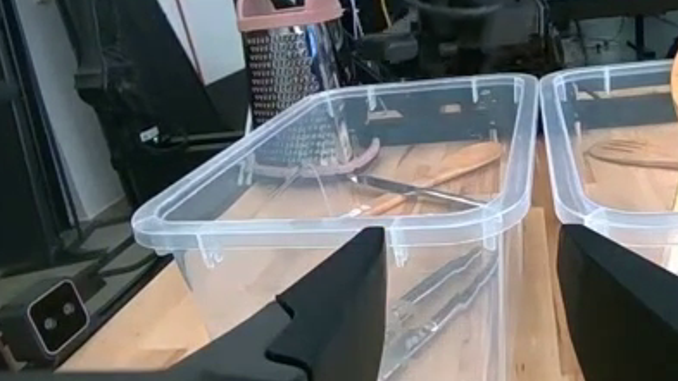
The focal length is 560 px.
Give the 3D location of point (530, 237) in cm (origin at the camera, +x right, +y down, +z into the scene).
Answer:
(16.8, 4.1, 47.7)

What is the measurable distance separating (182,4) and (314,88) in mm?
4307

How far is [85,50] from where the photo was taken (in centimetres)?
78.5

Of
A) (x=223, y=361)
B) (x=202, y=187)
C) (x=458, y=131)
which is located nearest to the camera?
(x=223, y=361)

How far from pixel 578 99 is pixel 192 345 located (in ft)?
1.135

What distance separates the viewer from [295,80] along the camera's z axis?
695 millimetres

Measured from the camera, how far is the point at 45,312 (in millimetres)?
453

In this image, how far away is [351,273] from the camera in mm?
84

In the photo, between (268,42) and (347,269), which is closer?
(347,269)

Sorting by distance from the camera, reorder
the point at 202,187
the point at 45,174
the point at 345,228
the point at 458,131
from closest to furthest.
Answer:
1. the point at 345,228
2. the point at 202,187
3. the point at 458,131
4. the point at 45,174

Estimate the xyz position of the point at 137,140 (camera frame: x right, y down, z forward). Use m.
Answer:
(-0.324, -0.084, 0.965)

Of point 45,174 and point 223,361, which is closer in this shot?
point 223,361

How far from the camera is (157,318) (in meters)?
0.490

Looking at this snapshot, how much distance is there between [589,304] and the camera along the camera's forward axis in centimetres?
8.6

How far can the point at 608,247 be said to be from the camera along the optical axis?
8.8cm

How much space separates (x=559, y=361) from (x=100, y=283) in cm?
39.4

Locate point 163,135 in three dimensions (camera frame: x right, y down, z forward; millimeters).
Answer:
(-292, -95, 990)

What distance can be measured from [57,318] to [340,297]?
0.447 meters

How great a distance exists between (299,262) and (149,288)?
336 mm

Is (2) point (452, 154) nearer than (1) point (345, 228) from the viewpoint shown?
No

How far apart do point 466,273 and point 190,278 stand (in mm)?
121

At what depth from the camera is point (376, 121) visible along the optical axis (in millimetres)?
465

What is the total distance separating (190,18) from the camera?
15.233ft
